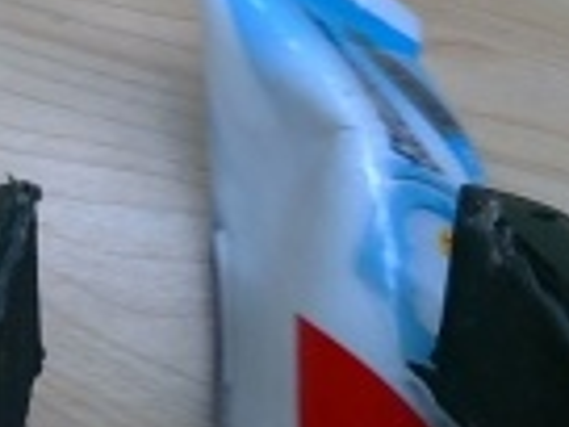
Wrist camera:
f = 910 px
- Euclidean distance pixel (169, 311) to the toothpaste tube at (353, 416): 0.065 m
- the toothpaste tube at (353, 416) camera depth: 0.091 m
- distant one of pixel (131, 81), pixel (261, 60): pixel (131, 81)
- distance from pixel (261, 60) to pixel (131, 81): 0.059 m
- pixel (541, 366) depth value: 0.082 m
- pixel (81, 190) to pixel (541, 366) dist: 0.097 m
